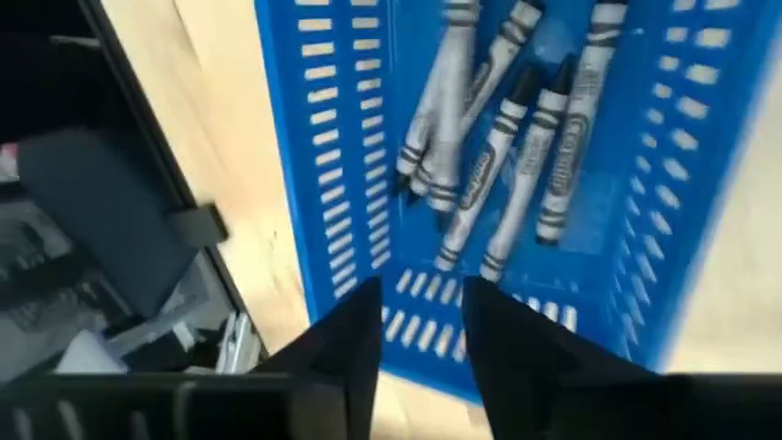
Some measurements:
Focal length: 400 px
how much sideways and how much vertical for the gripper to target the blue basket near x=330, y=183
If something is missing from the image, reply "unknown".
left: 3.1 centimeters and up: 1.9 centimeters

